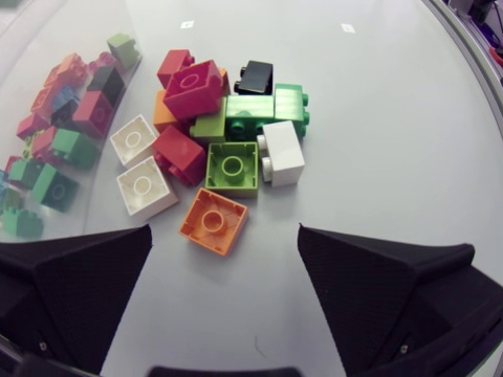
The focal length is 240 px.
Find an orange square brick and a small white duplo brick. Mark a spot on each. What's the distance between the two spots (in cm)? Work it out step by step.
Orange square brick: at (216, 216), depth: about 14.0 cm
Small white duplo brick: at (148, 195), depth: about 15.0 cm
Gap across the image: about 4.7 cm
Depth gap = 15.0 - 14.0 = 1.0 cm
Straight-line distance = sqrt(gap across the image^2 + depth gap^2) = sqrt(4.7^2 + 1.0^2) = 4.8 cm
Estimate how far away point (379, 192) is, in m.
0.147
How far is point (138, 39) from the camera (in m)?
0.256
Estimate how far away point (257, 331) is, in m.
0.126
